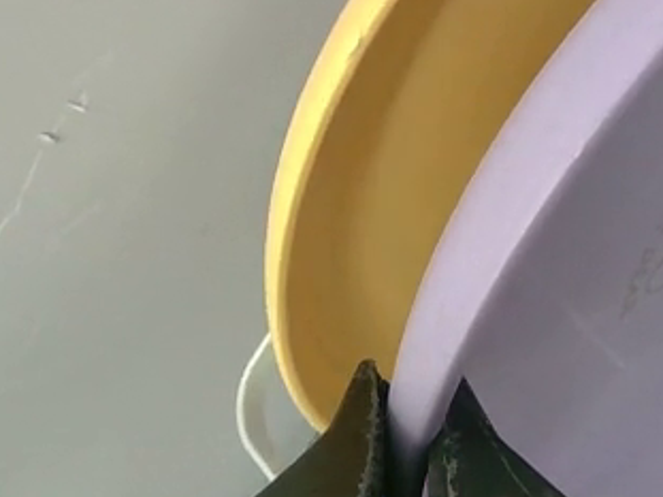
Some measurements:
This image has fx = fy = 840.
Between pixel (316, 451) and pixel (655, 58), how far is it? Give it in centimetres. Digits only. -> 6.0
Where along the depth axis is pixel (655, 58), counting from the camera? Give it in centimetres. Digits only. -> 8.8
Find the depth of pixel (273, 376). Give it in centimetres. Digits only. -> 41.4
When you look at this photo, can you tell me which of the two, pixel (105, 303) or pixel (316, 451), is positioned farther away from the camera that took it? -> pixel (105, 303)
